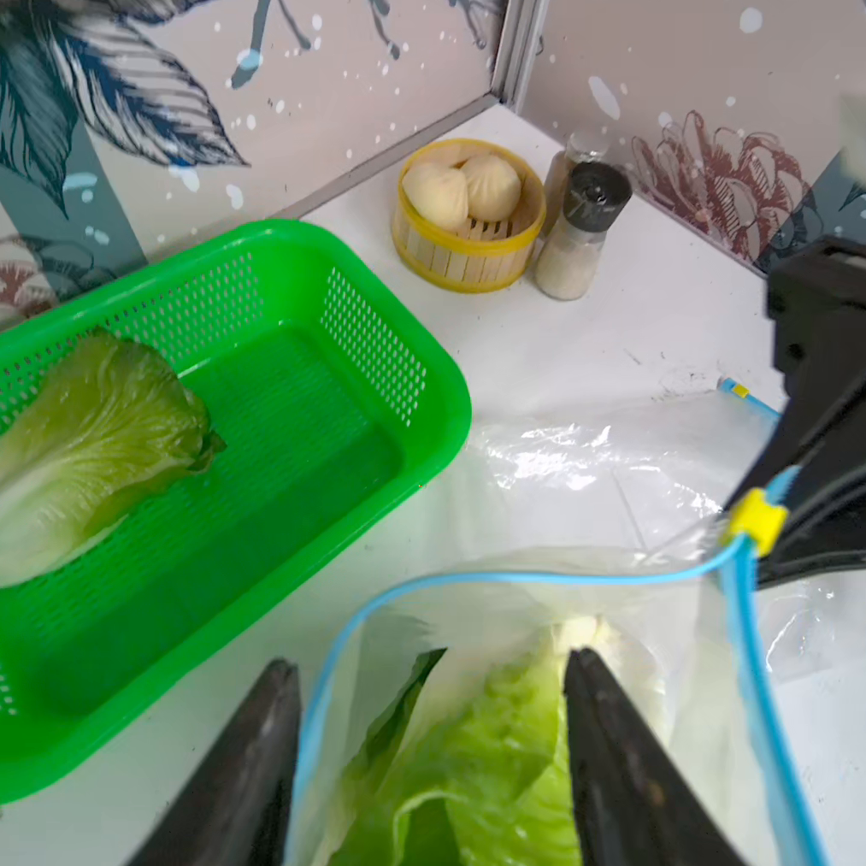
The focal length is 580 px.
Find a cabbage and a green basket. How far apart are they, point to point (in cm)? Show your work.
Cabbage: at (113, 435), depth ≈ 38.7 cm
Green basket: at (10, 677), depth ≈ 36.9 cm
Difference in the image plane ≈ 15.4 cm
Depth difference = 38.7 − 36.9 = 1.8 cm
Total distance = √(difference in the image plane² + depth difference²) = √(15.4² + 1.8²) = 15.5 cm
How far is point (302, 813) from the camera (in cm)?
16.1
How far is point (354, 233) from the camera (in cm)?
64.9
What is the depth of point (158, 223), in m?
0.59
